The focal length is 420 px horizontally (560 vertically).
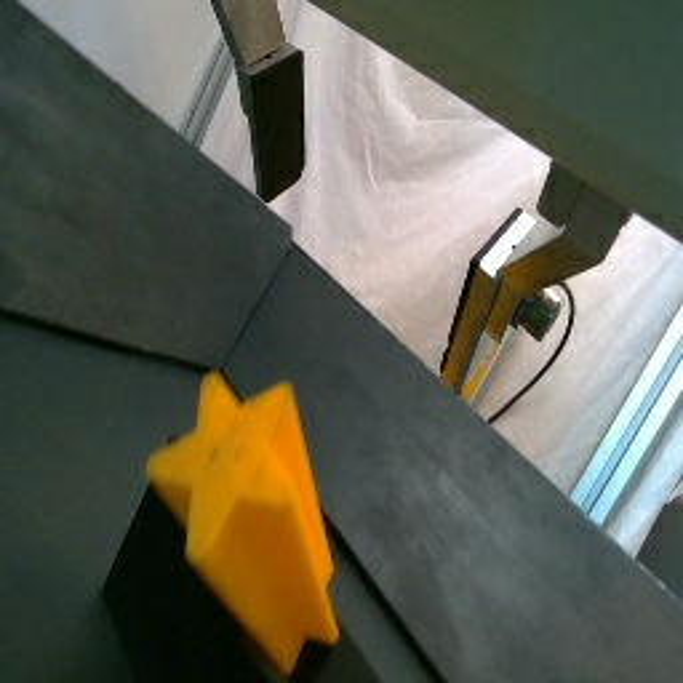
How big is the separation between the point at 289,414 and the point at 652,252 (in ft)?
1.811

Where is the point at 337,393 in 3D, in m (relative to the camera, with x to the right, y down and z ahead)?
(0.005, 0.043, 0.494)

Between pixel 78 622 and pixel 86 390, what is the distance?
0.168 metres

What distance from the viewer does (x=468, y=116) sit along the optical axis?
0.677 m

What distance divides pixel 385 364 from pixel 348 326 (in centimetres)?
6.8

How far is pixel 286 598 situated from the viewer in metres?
0.173

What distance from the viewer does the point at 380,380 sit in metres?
0.508

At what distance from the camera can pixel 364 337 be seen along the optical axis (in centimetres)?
54.9

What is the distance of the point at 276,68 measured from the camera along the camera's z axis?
127 mm

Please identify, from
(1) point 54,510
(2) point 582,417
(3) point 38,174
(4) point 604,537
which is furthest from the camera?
(2) point 582,417

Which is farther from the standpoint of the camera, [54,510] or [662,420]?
[662,420]

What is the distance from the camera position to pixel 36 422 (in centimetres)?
27.0

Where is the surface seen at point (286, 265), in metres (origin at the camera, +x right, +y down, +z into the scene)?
(-0.070, -0.089, 0.627)

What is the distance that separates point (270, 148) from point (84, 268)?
31.4 cm

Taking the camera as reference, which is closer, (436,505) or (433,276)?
(436,505)

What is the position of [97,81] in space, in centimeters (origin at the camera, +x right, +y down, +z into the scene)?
(-23.3, -19.5, 40.8)

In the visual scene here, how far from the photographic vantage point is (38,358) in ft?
1.046

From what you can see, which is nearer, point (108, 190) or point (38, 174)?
point (38, 174)

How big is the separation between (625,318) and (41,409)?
606 mm

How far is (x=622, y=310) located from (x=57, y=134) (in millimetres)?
632

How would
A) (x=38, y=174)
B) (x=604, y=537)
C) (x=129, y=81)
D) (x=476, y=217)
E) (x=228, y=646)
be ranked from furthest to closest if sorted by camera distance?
(x=129, y=81) > (x=476, y=217) > (x=604, y=537) > (x=38, y=174) > (x=228, y=646)

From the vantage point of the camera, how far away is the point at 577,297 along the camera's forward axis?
54.1cm

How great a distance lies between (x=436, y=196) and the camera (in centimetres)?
67.2
